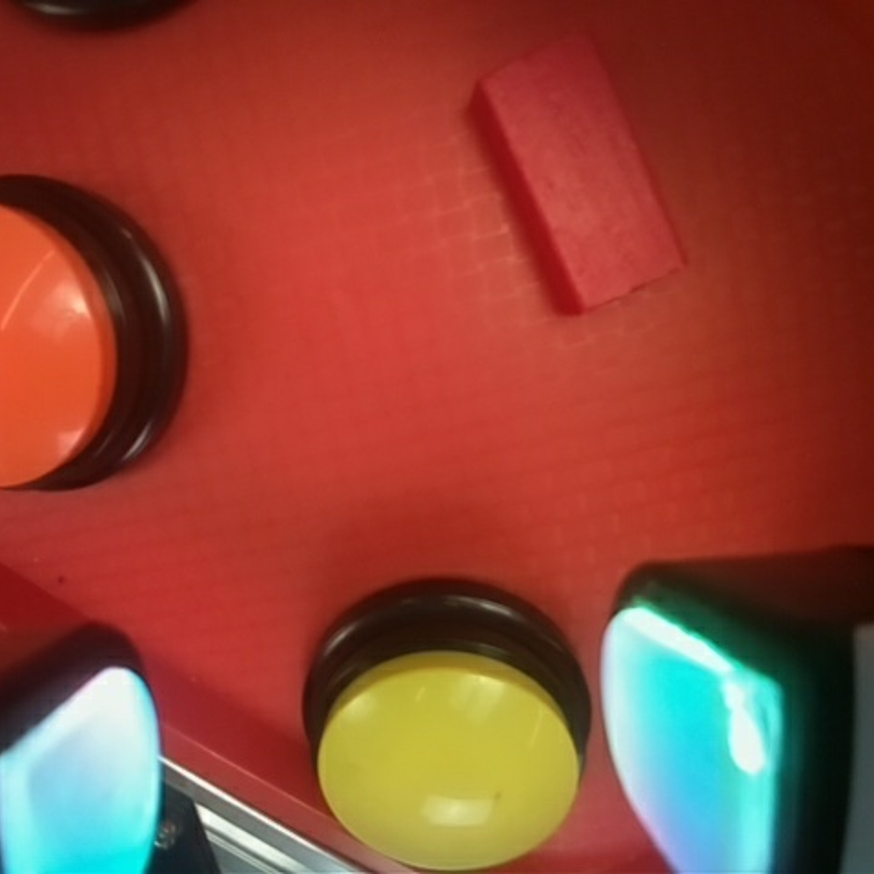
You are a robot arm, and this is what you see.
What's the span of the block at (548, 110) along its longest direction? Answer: 6.1 cm
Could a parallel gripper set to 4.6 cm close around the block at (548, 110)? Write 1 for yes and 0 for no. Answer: 1
